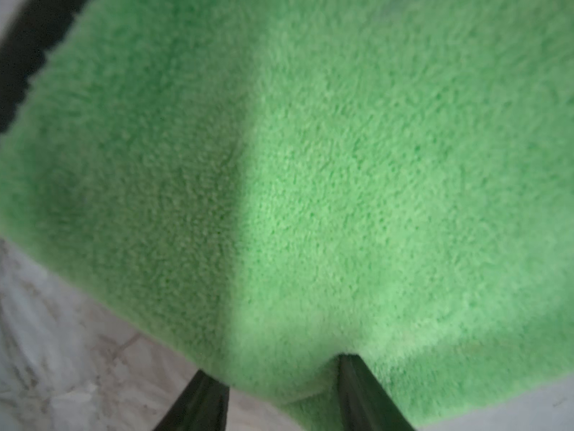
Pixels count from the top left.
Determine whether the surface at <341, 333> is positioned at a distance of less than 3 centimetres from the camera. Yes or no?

No

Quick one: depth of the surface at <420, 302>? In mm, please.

79

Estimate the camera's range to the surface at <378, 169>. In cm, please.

6.3

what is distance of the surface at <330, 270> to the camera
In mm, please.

78

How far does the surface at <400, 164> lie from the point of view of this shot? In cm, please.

6.2

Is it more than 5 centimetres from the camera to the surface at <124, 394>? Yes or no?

Yes

